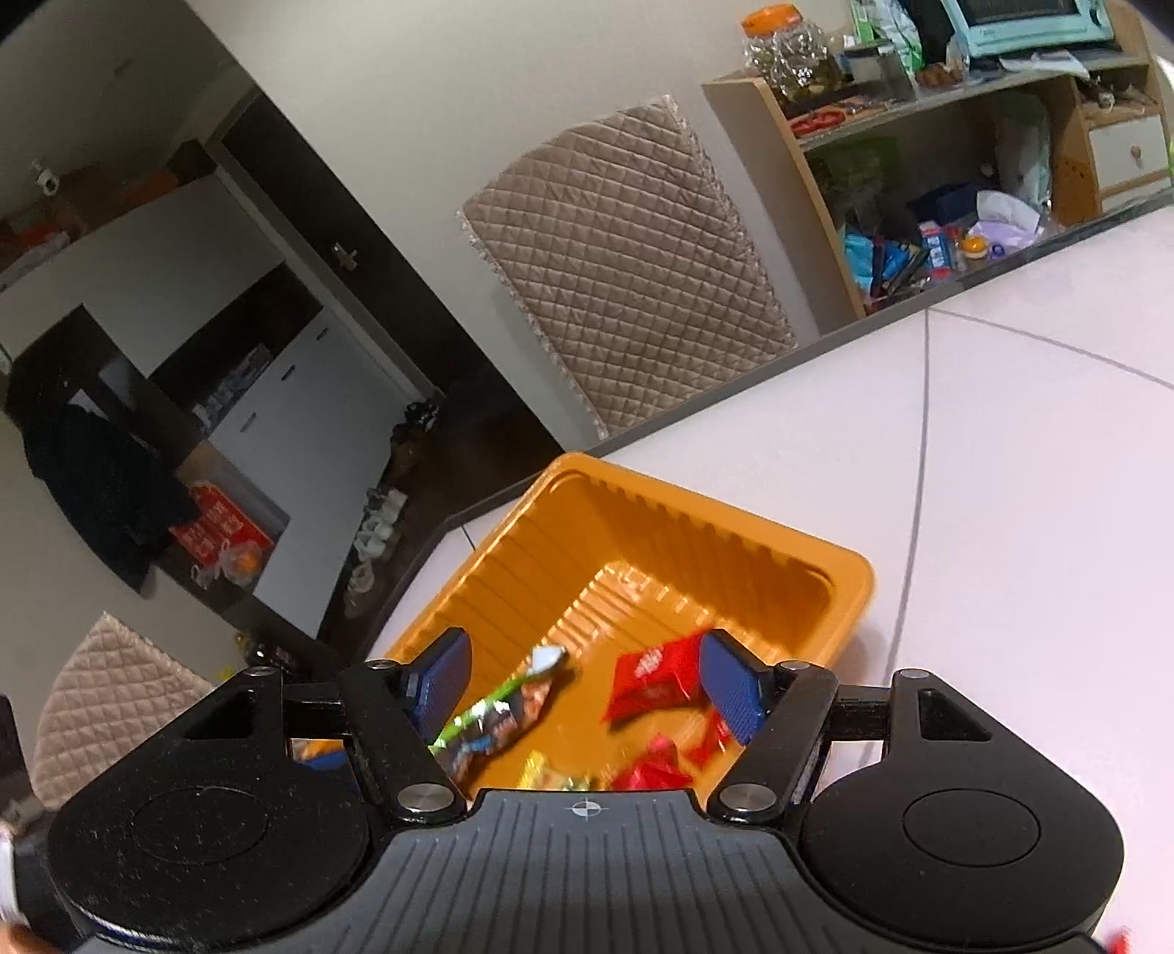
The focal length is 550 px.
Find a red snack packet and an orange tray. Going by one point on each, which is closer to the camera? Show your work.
Red snack packet: pixel (662, 677), depth: about 24.0 cm
Orange tray: pixel (609, 561), depth: about 35.1 cm
Compare the depths: 24.0 < 35.1
Answer: red snack packet
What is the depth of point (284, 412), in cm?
217.4
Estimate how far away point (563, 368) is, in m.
1.024
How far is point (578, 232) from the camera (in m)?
0.868
